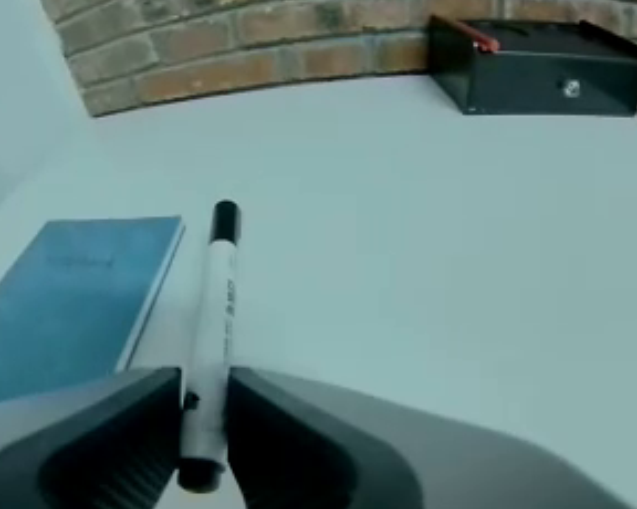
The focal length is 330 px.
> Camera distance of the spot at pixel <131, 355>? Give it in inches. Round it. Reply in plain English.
The spot at pixel <131, 355> appears at a camera distance of 7 inches.
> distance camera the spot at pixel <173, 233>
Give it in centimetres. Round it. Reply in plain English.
Looking through the camera, the spot at pixel <173, 233> is about 23 centimetres away.
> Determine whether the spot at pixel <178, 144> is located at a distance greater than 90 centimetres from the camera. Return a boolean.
False
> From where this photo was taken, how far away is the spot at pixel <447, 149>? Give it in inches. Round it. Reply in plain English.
The camera sees the spot at pixel <447, 149> at a depth of 12 inches.
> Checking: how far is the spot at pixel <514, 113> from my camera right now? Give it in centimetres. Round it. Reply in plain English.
The spot at pixel <514, 113> is at a depth of 35 centimetres.
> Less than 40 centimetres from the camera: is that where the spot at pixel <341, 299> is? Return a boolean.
True
